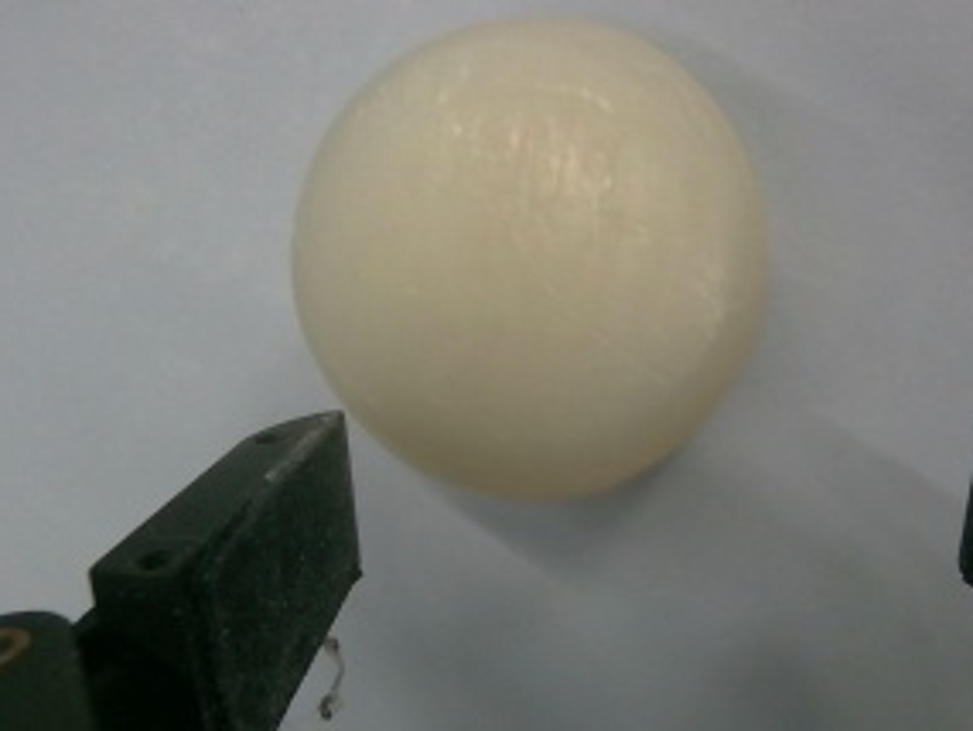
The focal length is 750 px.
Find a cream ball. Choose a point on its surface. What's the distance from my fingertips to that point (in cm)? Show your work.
Where the fingertips would meet: pixel (658, 452), depth: about 11.2 cm
Cream ball: pixel (534, 223), depth: about 9.2 cm
Ahead = object depth - fingertip depth = 9.2 - 11.2 = -2.0 cm
Right of the fingertips: about -1.7 cm
Down from the fingertips: about -2.9 cm
Straight-line distance = sqrt(ahead^2 + right^2 + down^2) = sqrt((-2.0)^2 + (-1.7)^2 + (-2.9)^2) = 3.9 cm
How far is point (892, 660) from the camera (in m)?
0.12
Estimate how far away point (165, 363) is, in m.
0.14
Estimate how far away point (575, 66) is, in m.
0.09
